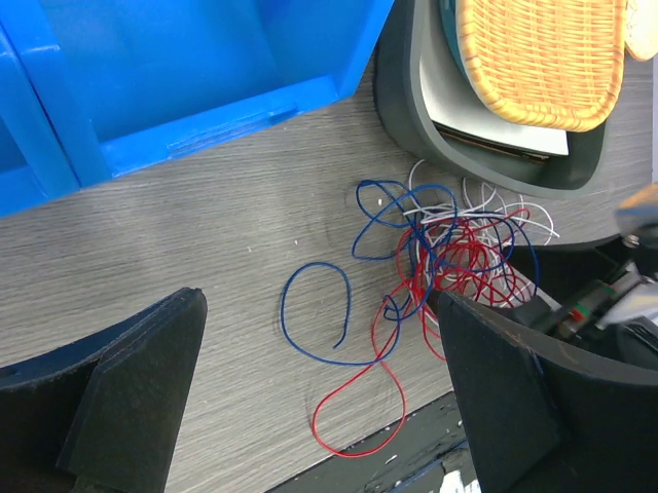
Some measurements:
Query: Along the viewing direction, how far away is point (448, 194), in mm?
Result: Around 362 mm.
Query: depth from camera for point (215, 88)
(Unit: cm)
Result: Around 24.5 cm.
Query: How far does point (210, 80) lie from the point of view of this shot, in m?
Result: Around 0.243 m.
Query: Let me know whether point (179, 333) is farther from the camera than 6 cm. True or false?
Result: True.
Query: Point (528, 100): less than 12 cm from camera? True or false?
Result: False.
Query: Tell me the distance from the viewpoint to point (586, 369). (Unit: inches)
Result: Around 2.8 in.
